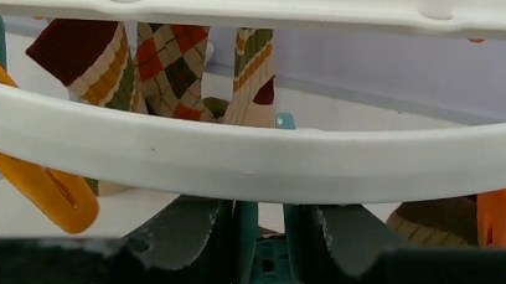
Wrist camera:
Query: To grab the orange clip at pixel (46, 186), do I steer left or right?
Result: Easy: left.
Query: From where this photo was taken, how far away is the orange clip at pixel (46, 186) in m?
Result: Around 0.142 meters.
